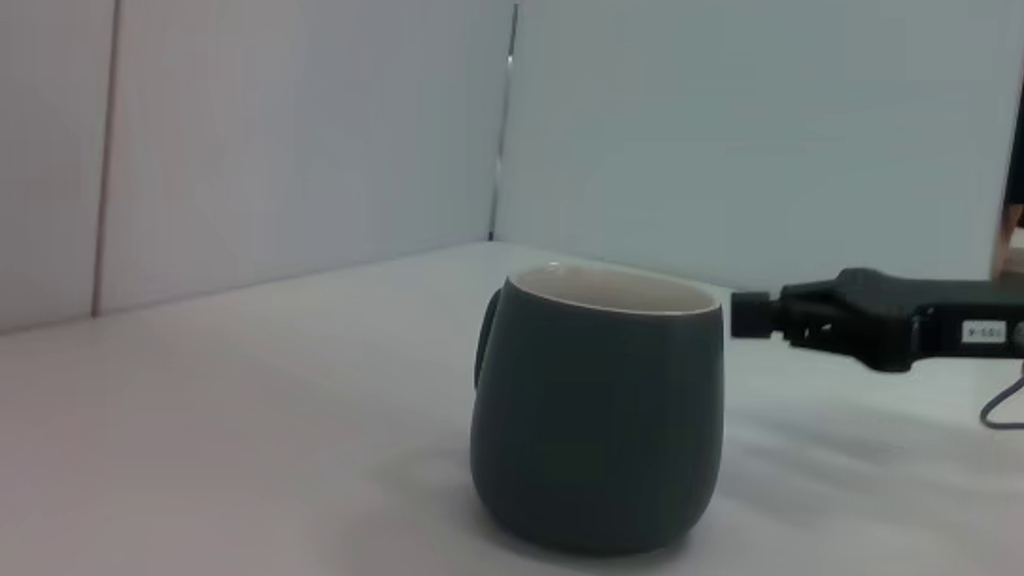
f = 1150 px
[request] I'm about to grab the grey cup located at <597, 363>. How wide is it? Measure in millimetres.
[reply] 91mm
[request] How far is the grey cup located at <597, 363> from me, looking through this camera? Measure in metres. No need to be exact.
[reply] 0.40m
